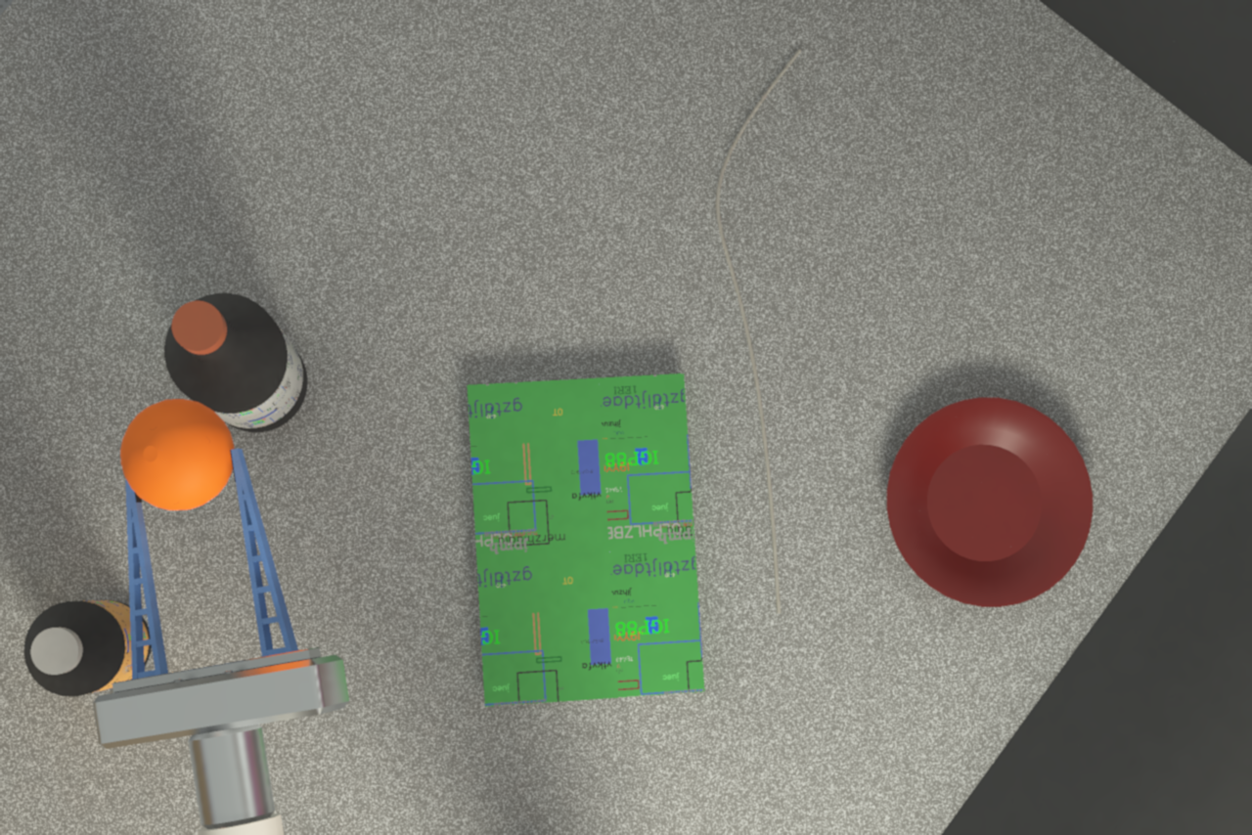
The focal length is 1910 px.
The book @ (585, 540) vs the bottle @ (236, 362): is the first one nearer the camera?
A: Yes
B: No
B
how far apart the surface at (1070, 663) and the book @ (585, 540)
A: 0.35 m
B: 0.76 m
B
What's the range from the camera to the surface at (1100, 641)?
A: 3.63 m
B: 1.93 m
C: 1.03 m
B
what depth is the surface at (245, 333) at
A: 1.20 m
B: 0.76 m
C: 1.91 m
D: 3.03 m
A
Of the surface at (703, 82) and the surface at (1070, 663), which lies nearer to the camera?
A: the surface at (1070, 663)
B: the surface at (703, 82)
B
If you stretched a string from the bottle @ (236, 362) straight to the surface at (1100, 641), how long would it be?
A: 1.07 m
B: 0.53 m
A
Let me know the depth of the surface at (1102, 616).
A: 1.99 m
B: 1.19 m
A
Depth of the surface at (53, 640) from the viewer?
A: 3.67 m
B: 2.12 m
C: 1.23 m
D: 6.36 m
C
